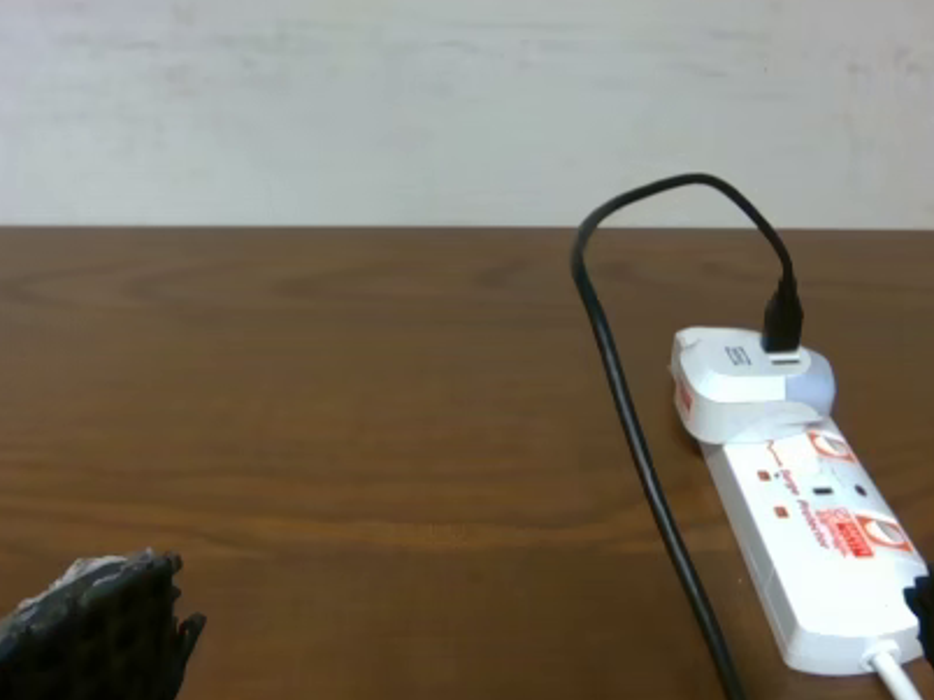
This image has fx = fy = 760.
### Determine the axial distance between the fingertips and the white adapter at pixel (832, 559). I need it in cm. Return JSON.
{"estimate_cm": 15.7}

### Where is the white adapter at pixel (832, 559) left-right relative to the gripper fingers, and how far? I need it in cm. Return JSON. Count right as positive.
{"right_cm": 11.4}

